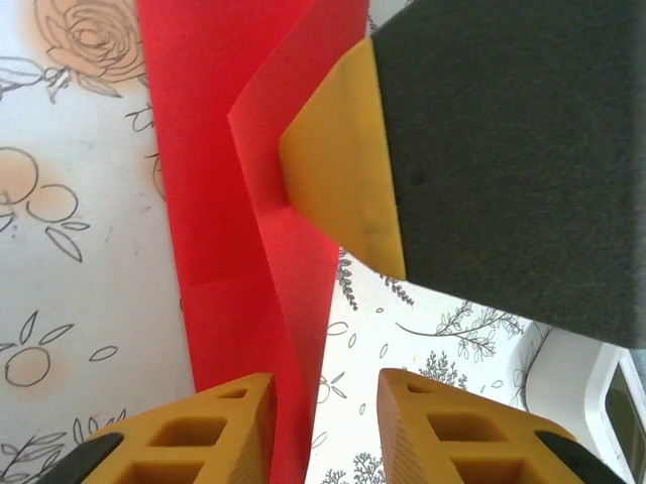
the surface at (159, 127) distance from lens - 4.1 inches.
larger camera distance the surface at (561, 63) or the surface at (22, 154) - The surface at (22, 154).
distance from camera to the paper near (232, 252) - 4.4 inches.
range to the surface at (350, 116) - 2.3 inches.
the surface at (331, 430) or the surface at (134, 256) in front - The surface at (134, 256).
